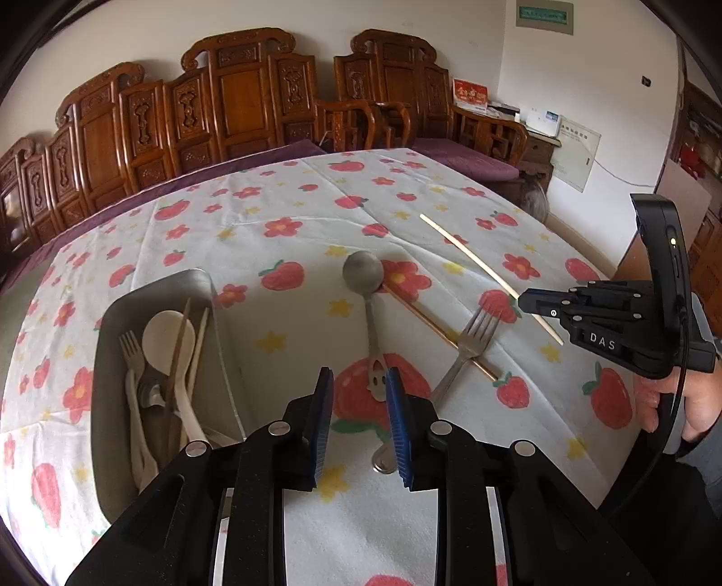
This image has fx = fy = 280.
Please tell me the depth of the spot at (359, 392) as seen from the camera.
20.7 cm.
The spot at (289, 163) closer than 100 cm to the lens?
Yes.
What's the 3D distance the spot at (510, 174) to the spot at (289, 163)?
94.0 cm.
